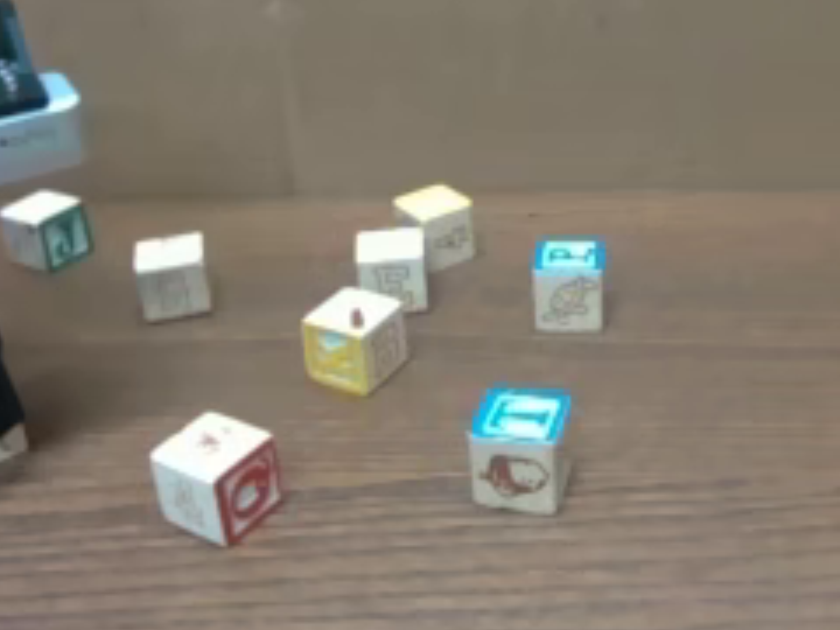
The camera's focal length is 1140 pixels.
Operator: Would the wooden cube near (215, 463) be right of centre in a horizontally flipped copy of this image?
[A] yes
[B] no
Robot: A
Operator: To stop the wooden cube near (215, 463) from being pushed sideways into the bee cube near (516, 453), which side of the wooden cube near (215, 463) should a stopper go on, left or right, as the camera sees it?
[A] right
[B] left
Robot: A
